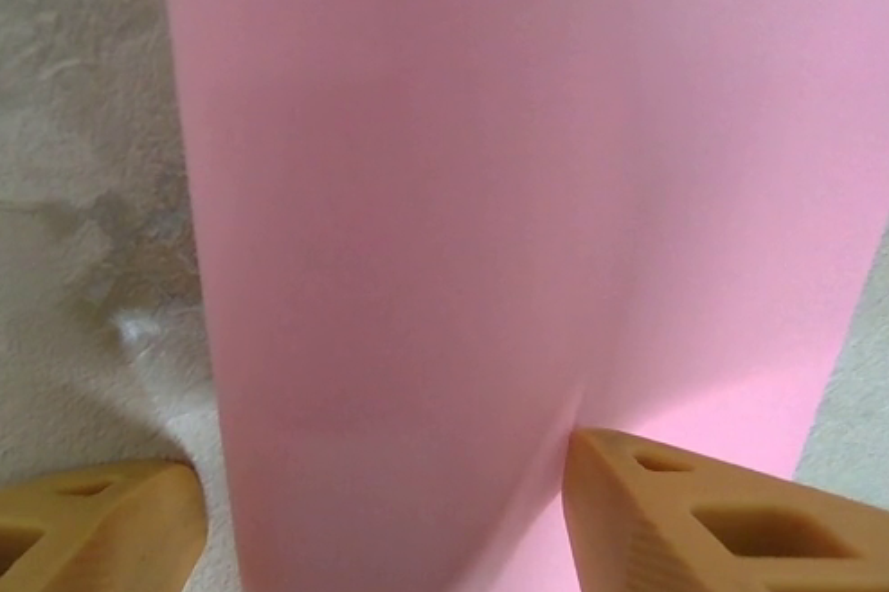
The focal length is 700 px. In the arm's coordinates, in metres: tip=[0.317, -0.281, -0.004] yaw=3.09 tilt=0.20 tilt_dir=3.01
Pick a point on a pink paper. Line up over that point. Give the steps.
Pink paper: at (556, 63)
Spot straight below the gripper: (362, 463)
Offset right in the image ≈ 0.020 m
Offset up in the image ≈ 0.053 m
Image right, in the arm's axes = (cos(yaw), sin(yaw)) = (cos(3.09), sin(3.09)) = (-0.999, 0.052)
Image up, in the arm's axes = (-sin(yaw), cos(yaw)) = (-0.052, -0.999)
Move = offset right × image right + offset up × image up = 0.020 × (-0.999, 0.052) + 0.053 × (-0.052, -0.999) = (-0.023, -0.052) m
New position = tip + move = (0.317, -0.281) + (-0.023, -0.052) = (0.294, -0.333) m
Distance to move = √((-0.023)² + (-0.052)²) = 0.057 m
Lined up before the move (within 0.02 m)? 0.057 ≥ 0.02, so no
